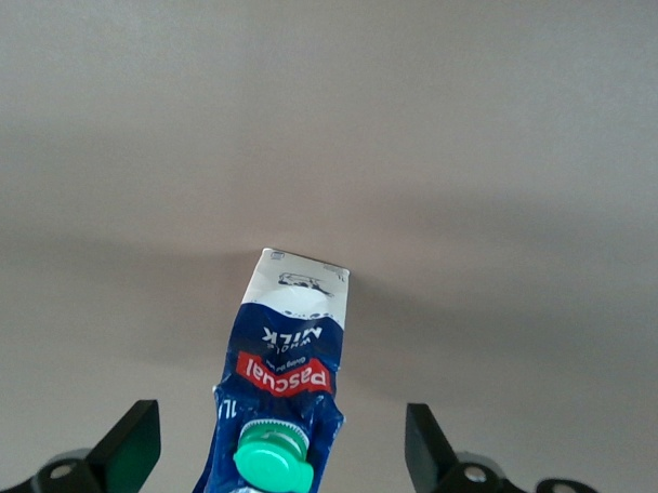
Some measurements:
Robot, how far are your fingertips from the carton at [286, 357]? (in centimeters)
about 5.8 cm
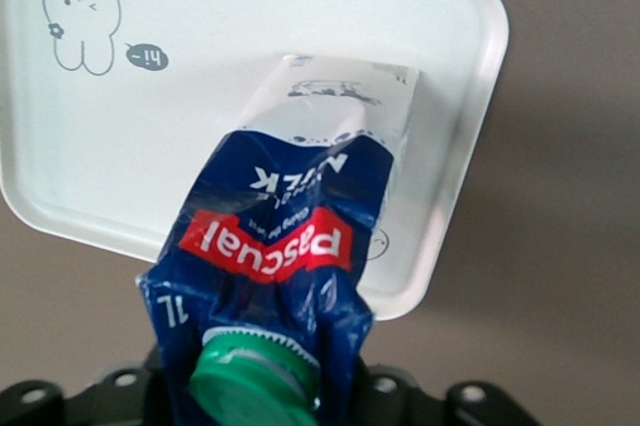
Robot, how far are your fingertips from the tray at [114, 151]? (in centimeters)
about 21.7 cm
